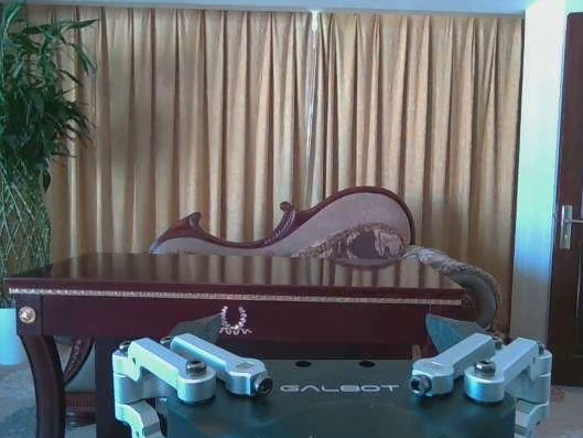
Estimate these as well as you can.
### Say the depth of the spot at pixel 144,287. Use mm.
The depth is 1116 millimeters.

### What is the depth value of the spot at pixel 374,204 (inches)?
Approximately 104.5 inches.

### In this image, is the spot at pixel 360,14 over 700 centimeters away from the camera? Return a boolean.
False

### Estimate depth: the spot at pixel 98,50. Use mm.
I'd say 3193 millimeters.

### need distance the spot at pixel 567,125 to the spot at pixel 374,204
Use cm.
roughly 112.9 centimeters

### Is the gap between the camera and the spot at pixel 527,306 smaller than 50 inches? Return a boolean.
False

